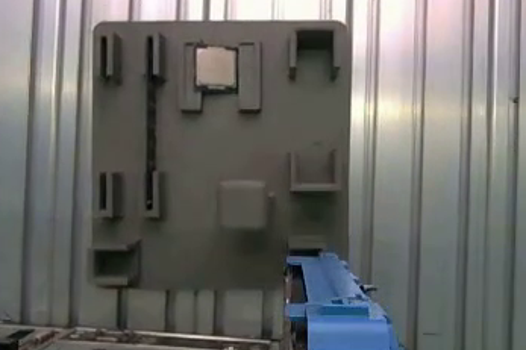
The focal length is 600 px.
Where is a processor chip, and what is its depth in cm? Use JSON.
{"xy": [216, 65], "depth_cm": 48.2}
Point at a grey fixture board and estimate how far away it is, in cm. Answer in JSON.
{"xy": [219, 155], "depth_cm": 48.9}
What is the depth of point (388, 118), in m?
0.50
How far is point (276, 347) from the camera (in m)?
0.47
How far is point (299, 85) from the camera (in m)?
0.49
